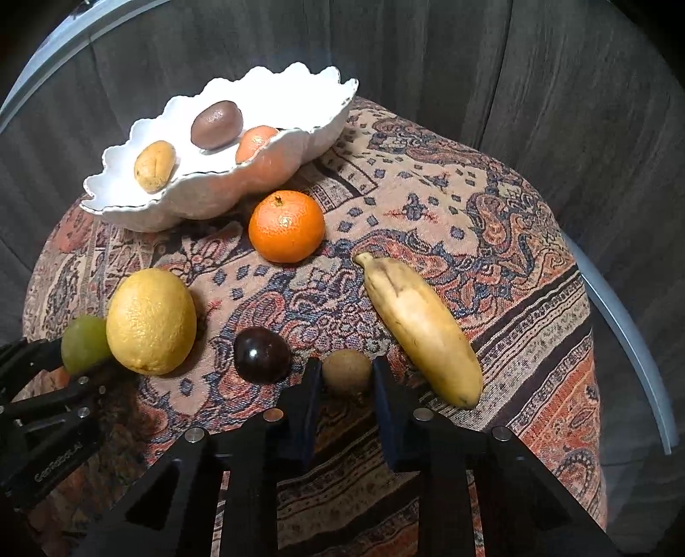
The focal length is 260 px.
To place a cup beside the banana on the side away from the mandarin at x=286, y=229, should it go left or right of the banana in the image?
right
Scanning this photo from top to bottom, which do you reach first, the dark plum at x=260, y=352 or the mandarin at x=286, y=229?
the mandarin
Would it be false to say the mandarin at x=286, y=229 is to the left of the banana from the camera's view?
no
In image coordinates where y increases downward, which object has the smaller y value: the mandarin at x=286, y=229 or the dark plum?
the mandarin
